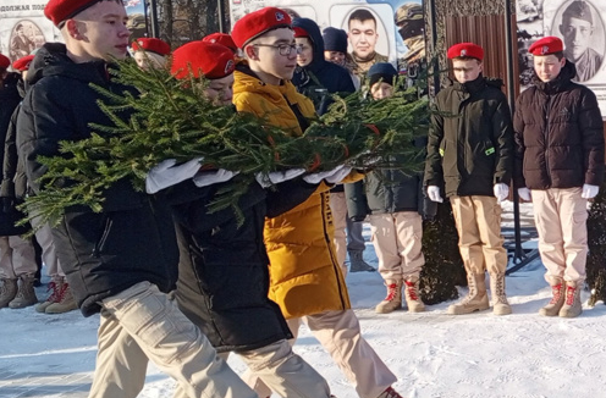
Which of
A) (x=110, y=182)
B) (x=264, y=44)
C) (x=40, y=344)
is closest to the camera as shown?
(x=110, y=182)

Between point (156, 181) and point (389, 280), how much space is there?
4.14 metres

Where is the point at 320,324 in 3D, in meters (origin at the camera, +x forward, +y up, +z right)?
(4.83, -0.57, 0.08)

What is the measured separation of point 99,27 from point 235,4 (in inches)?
225

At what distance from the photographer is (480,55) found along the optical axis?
761cm

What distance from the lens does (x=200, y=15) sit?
33.8 m

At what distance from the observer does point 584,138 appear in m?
7.23

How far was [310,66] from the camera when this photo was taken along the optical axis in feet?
25.9

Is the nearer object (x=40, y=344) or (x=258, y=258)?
(x=258, y=258)

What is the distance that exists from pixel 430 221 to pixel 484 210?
0.59 m

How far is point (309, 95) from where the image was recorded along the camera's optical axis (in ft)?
19.5

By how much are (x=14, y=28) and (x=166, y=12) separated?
22165 mm

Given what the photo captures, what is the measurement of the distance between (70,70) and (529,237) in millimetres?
7658

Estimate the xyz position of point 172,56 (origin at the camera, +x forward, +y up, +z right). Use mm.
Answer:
(4389, 581, -531)

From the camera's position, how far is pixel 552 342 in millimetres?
6603

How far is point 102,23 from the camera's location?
13.7 feet

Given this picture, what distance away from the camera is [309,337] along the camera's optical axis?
7272 millimetres

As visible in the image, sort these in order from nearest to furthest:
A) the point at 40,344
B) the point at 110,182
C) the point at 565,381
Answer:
the point at 110,182 < the point at 565,381 < the point at 40,344

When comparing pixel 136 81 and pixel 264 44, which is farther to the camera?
pixel 264 44

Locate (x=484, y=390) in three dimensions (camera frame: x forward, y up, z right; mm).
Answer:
(5734, -1033, 980)

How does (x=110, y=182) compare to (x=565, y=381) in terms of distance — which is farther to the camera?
(x=565, y=381)

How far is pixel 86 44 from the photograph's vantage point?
4187 mm

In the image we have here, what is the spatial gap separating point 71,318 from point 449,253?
300cm
